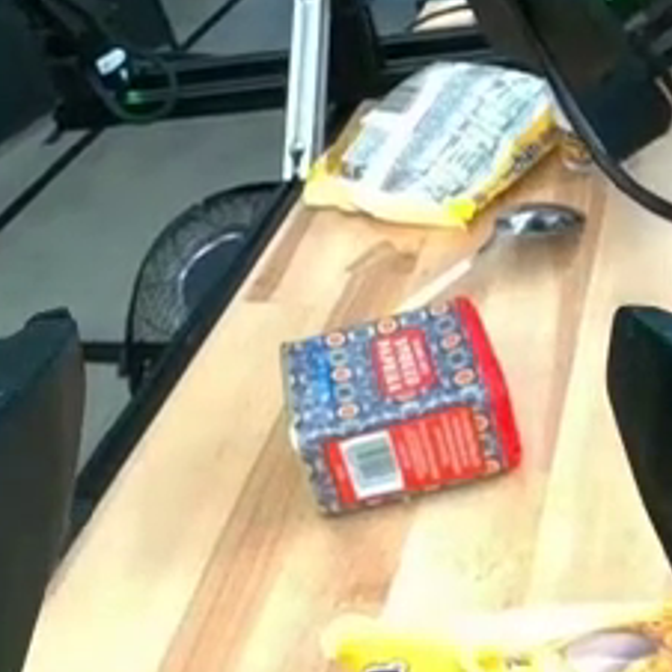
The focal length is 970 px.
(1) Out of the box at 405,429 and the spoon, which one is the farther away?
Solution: The spoon is further away.
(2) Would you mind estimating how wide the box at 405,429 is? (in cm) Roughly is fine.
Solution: Around 8 cm, I'd say.
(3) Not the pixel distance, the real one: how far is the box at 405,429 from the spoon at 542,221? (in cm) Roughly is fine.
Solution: ~18 cm
